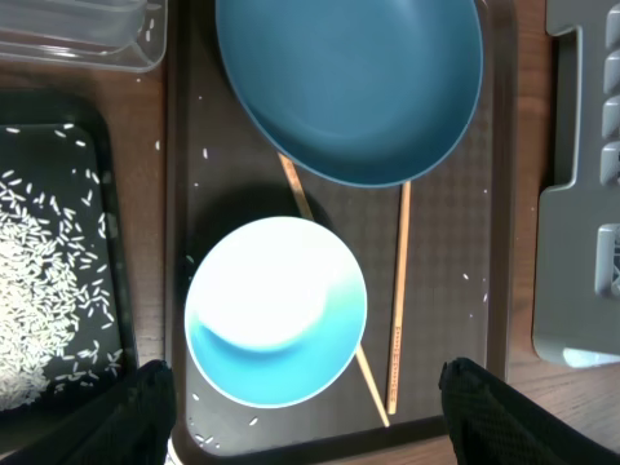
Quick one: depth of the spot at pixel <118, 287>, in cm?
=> 26.5
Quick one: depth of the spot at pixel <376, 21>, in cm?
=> 33.0
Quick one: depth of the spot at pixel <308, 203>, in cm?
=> 31.5
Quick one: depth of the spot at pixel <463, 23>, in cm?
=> 31.8
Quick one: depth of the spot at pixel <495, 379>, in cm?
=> 8.0
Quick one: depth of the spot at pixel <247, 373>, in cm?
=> 28.0
